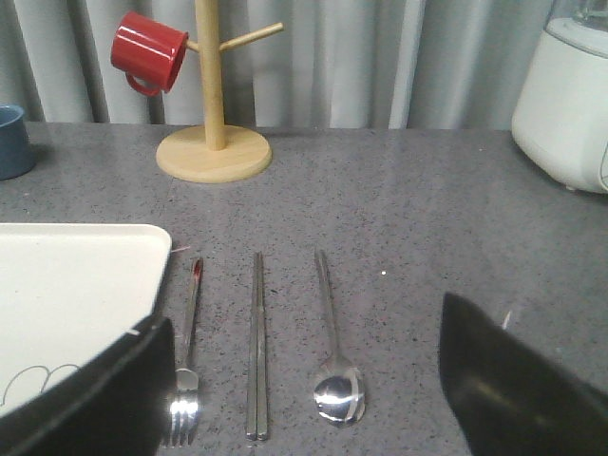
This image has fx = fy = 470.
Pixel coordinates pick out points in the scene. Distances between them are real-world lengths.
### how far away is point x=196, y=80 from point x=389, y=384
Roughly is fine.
52 cm

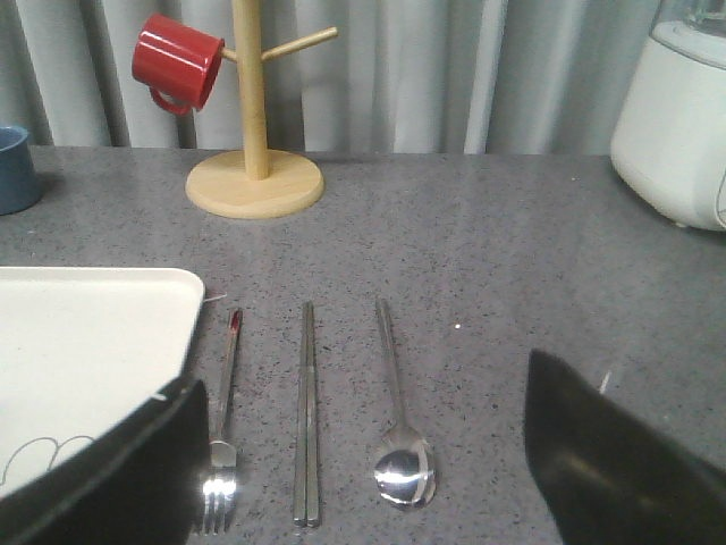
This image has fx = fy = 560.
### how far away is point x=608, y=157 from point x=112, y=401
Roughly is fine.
64 cm

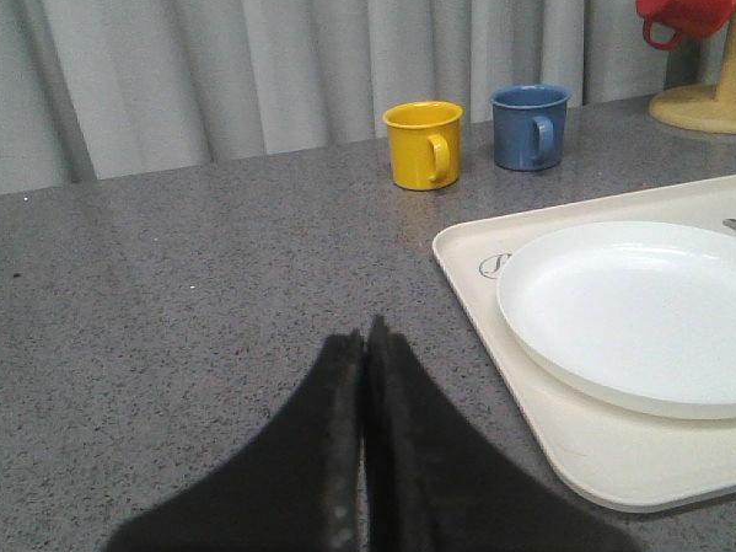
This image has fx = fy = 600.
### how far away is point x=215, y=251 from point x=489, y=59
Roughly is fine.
41 cm

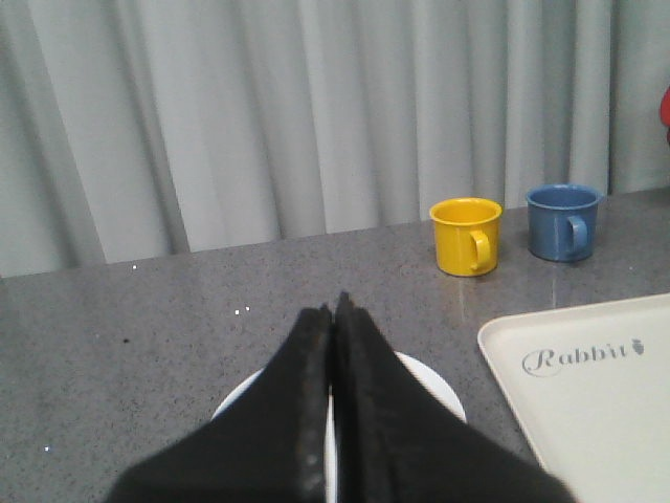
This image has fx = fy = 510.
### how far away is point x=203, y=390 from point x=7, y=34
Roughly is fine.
54 cm

